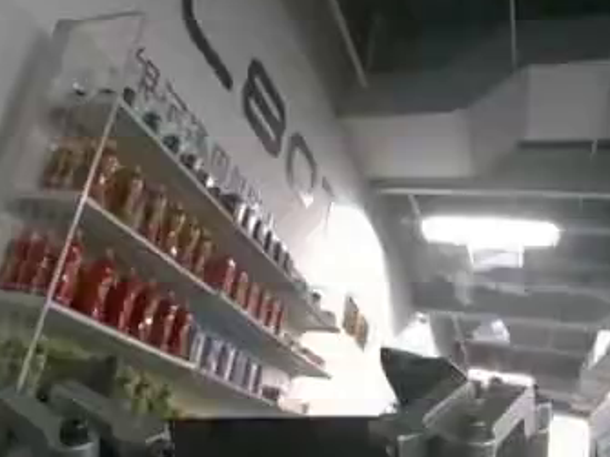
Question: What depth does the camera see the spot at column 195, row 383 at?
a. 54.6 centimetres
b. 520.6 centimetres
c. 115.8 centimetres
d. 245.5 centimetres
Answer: d

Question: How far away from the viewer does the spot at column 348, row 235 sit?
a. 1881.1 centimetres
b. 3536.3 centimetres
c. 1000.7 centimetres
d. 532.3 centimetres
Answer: d

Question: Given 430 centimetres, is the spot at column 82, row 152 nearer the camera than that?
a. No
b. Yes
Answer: b

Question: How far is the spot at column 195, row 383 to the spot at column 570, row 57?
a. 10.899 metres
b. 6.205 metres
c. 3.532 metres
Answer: c

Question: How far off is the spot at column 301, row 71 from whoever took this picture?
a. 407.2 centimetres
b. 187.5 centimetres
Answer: a

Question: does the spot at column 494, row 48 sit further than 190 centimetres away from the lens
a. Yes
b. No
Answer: a

